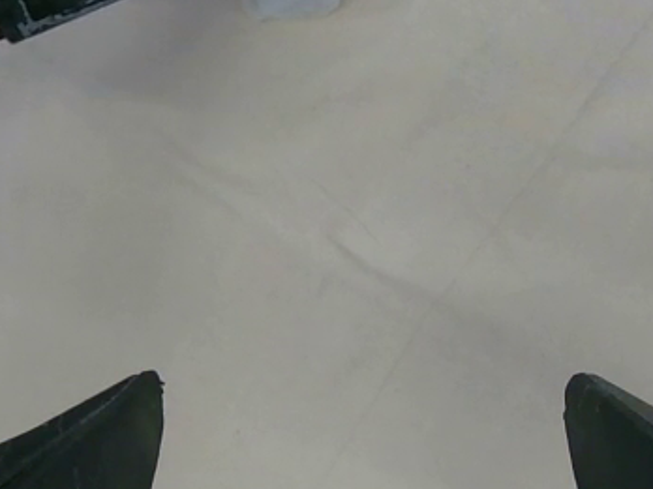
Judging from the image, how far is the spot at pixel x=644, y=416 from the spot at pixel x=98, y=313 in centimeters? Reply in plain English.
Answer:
About 32.5 cm apart.
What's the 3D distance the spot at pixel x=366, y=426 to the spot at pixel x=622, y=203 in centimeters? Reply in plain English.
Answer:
It's about 14.3 cm.
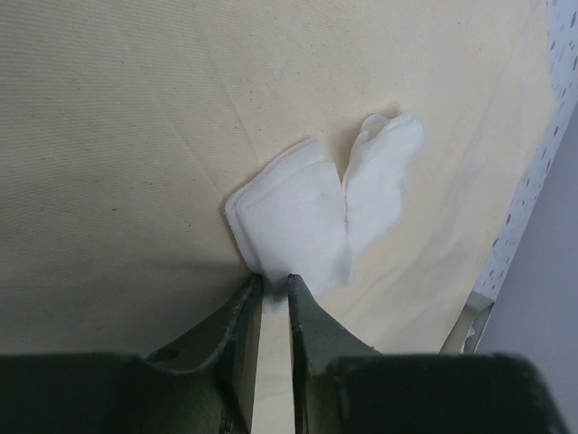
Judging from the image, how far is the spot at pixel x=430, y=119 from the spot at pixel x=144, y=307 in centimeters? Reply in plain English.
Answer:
About 17.7 cm apart.
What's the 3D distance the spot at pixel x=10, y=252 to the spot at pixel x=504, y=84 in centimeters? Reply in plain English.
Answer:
It's about 31.2 cm.
